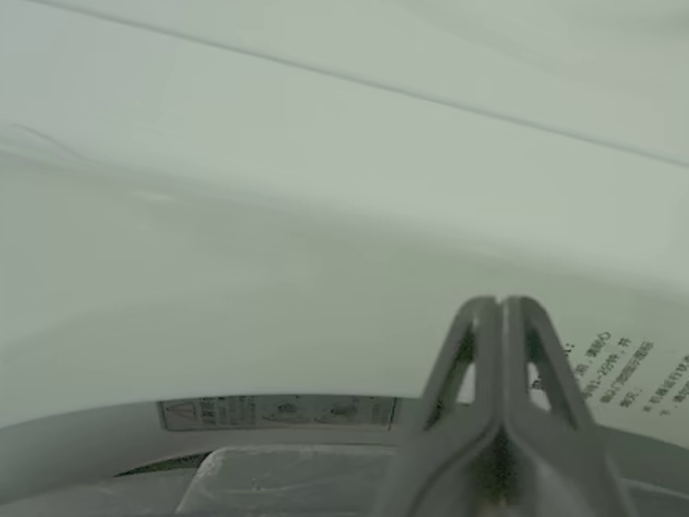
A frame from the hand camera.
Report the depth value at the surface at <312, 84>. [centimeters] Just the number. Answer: 15.8
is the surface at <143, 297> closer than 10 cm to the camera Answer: No
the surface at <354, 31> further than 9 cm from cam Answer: Yes
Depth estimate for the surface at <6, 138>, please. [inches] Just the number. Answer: 5.8
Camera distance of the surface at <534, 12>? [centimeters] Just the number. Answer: 19.4
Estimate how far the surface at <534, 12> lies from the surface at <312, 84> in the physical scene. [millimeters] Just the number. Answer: 75
